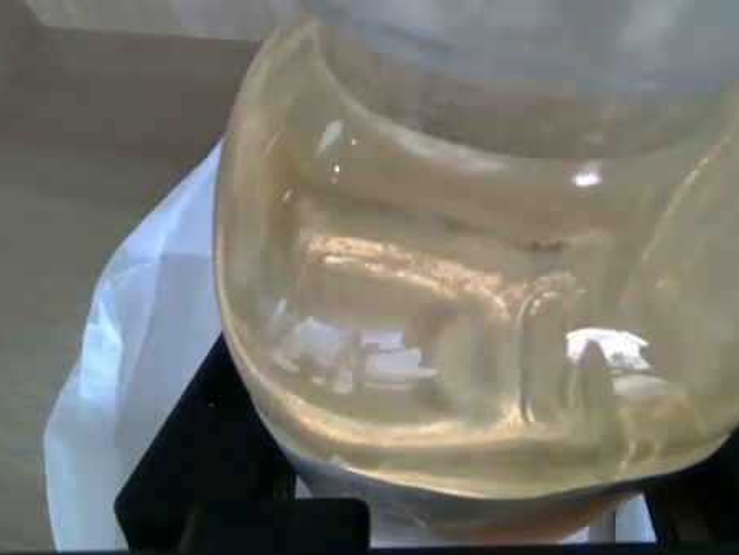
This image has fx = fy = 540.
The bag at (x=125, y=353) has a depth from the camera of 13.1 inches.
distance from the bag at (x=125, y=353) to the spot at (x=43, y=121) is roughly 15.2 inches
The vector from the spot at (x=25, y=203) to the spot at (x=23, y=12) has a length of 9.0 inches.
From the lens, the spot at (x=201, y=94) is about 22.0 inches away.
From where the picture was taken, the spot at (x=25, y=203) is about 20.6 inches away.
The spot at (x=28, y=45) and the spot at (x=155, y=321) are 17.8 inches apart.
